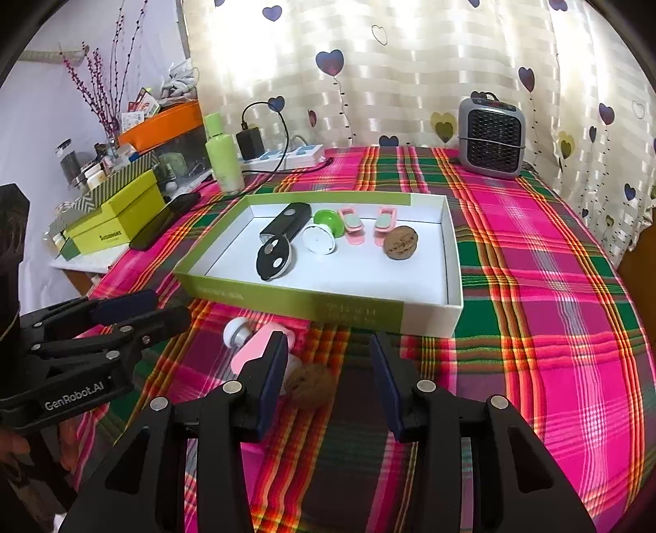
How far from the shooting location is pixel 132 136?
0.440 meters

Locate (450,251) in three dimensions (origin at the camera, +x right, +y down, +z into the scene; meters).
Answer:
(0.102, -0.019, 0.190)

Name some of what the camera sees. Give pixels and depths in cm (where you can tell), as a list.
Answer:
- white cap (235, 332): 16.5 cm
- pink-and-white jar (256, 351)
- green-and-white box tray (320, 301): 16.7 cm
- walnut (401, 243): 20.5 cm

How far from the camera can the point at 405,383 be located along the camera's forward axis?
0.080 meters

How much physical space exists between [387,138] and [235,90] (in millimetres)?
404

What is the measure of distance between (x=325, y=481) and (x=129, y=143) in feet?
2.555

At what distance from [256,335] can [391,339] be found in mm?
91

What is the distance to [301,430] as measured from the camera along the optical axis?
129 mm

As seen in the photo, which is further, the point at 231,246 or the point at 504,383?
the point at 231,246

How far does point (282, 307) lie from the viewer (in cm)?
18.6

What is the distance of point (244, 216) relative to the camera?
0.997 feet

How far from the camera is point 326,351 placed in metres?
0.167

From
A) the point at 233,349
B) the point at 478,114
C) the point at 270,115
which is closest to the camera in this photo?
the point at 233,349

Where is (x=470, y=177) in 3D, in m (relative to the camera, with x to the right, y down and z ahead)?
(0.232, -0.157, 0.336)

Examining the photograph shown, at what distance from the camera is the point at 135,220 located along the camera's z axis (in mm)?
391

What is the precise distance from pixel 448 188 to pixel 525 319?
0.230m

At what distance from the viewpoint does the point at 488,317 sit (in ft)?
0.524

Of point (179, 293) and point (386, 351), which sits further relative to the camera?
point (179, 293)
